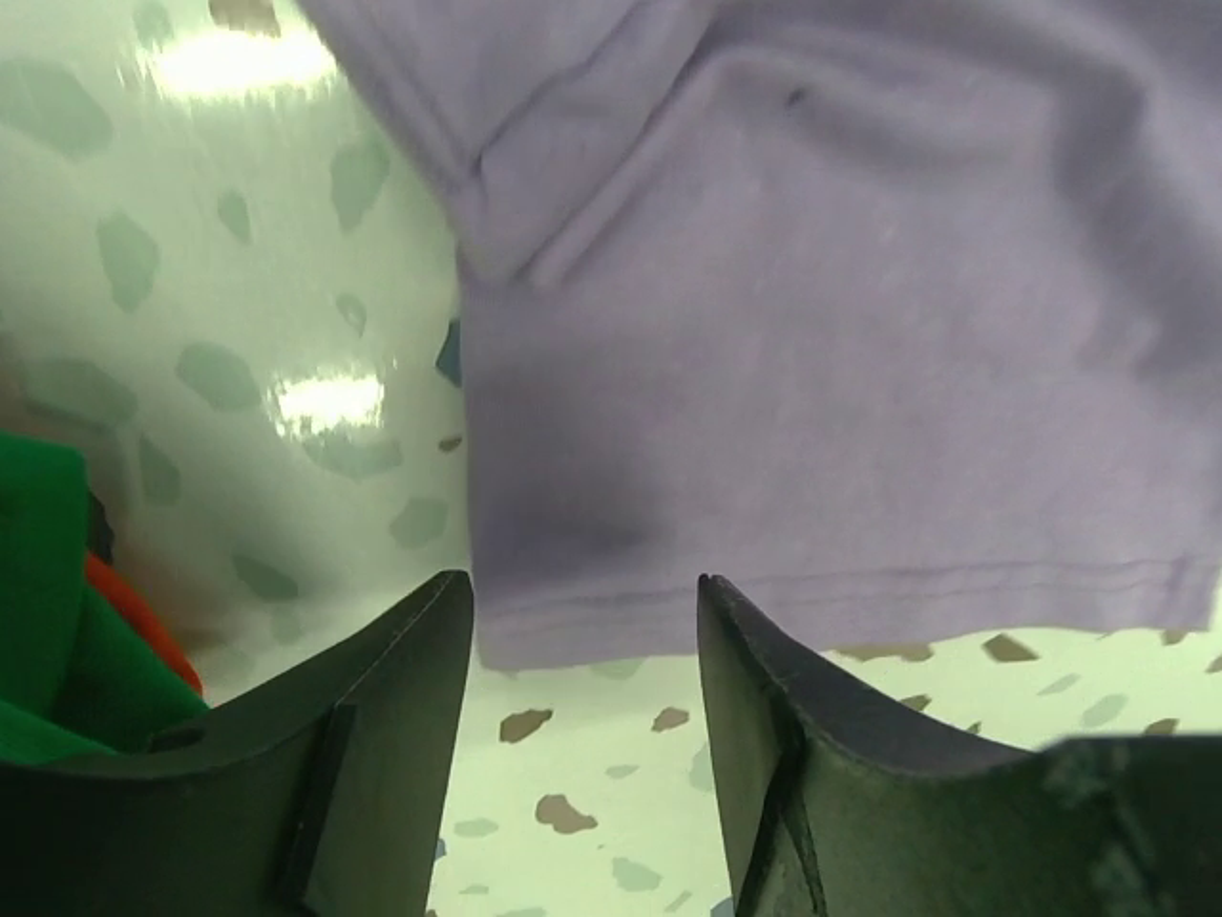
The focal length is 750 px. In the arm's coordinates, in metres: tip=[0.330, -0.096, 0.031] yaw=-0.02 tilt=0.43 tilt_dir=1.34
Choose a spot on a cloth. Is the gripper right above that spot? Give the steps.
Cloth: at (842, 285)
Where the gripper would land: (576, 533)
Offset right in the picture ≈ 0.055 m
Offset up in the picture ≈ 0.055 m
Picture right, in the arm's axes = (cos(yaw), sin(yaw)) = (cos(-0.02), sin(-0.02)) = (1.000, -0.020)
Picture up, in the arm's axes = (-sin(yaw), cos(yaw)) = (0.020, 1.000)
Move = offset right × picture right + offset up × picture up = 0.055 × (1.000, -0.020) + 0.055 × (0.020, 1.000) = (0.056, 0.054) m
Goal = tip + move = (0.330, -0.096) + (0.056, 0.054) = (0.386, -0.042) m
Distance to move = √(0.056² + 0.054²) = 0.078 m
Lined up (within 0.02 m)? 0.078 ≥ 0.02, so no
